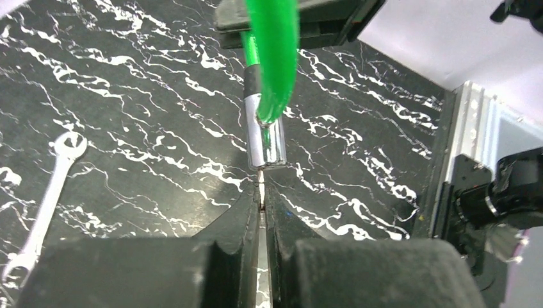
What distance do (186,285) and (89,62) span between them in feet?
1.595

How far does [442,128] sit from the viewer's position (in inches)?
20.66

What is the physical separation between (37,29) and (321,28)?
18.22 inches

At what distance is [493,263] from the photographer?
0.430m

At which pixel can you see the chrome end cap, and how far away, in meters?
(266, 138), 0.140 meters

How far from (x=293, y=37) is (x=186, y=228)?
32.1 centimetres

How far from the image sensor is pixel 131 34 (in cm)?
44.9

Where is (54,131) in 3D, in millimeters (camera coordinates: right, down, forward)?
(-281, -33, 363)

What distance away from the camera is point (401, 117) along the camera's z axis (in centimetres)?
51.0

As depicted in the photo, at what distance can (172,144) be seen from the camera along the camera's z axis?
0.391 metres

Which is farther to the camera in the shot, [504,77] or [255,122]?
[504,77]

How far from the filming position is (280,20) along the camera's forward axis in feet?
0.236

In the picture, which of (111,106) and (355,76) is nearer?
(111,106)

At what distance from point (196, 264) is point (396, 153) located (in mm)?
500

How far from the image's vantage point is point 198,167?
1.270 feet

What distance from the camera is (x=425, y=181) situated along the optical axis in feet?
1.531

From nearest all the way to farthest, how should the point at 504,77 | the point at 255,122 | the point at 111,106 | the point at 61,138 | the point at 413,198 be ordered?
the point at 255,122 < the point at 61,138 < the point at 111,106 < the point at 413,198 < the point at 504,77

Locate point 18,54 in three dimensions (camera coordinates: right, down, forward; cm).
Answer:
(-35.5, -14.6, 39.3)
